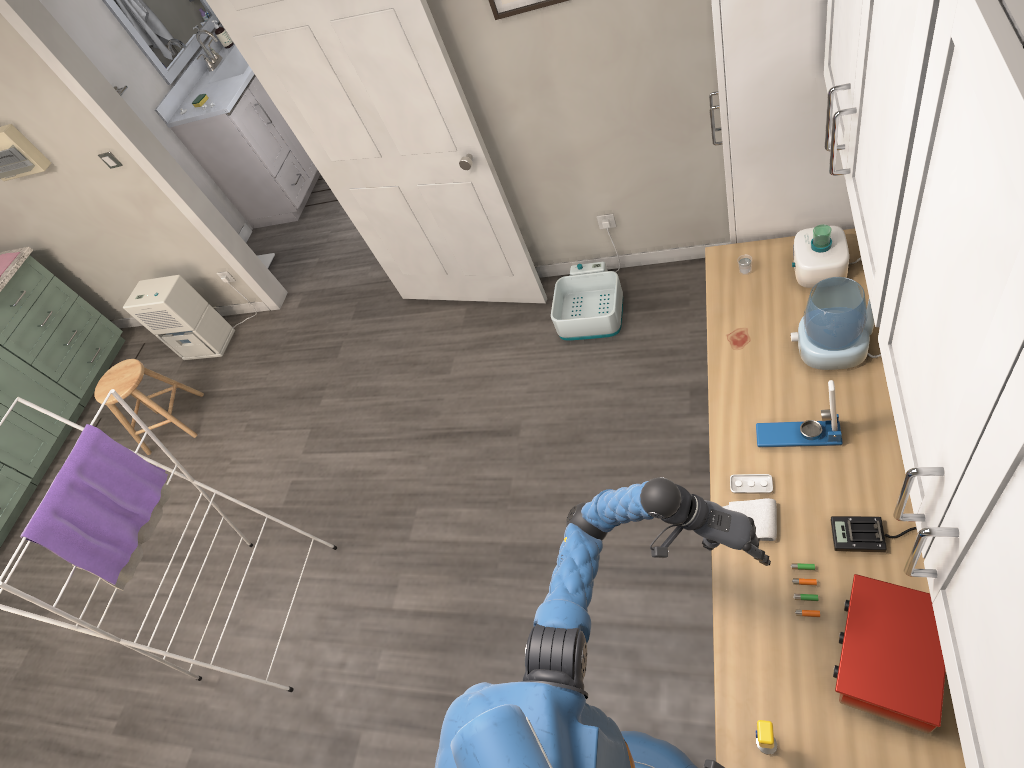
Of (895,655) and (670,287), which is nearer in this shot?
(895,655)

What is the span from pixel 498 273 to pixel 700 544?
65.40 inches

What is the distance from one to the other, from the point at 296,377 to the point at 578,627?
293.7cm

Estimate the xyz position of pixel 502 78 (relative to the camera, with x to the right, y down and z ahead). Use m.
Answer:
(-0.039, -1.248, 2.664)

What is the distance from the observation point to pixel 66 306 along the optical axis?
408.9cm

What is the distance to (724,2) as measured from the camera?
1544 mm

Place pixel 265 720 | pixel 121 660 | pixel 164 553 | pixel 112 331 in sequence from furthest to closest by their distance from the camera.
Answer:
pixel 112 331
pixel 164 553
pixel 121 660
pixel 265 720

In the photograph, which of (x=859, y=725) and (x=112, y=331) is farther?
(x=112, y=331)

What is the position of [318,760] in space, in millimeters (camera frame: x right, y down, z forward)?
(-728, 1417, 2456)

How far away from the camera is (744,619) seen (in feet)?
4.828

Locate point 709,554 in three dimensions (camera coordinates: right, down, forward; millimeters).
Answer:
(737, 636, 2435)

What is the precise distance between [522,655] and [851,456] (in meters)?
1.425

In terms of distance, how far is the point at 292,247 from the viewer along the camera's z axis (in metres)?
4.551

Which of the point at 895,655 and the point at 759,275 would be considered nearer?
the point at 895,655

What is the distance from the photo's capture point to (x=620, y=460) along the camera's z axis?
277.9 cm

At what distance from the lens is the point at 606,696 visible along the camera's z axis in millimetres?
2268

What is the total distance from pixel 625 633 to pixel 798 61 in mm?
1888

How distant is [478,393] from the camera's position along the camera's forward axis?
3.245m

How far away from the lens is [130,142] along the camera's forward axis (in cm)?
321.9

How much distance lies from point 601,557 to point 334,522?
50.85 inches

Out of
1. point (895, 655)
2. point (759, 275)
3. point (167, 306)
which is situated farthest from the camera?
point (167, 306)

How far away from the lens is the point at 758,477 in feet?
5.401

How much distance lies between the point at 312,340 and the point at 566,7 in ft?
7.654
